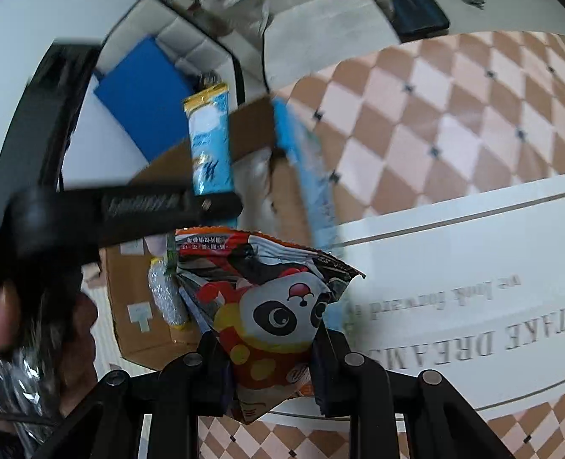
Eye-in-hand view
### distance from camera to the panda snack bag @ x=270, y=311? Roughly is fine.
Approximately 9 centimeters

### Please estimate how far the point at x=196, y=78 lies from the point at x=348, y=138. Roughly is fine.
Approximately 82 centimeters

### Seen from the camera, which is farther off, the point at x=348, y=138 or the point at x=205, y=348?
The point at x=348, y=138

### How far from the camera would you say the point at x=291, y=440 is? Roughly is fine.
Approximately 28 centimeters

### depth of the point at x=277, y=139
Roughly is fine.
Approximately 26 centimeters

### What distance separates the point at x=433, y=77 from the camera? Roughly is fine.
Approximately 22 centimeters

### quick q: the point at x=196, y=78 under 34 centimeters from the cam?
No

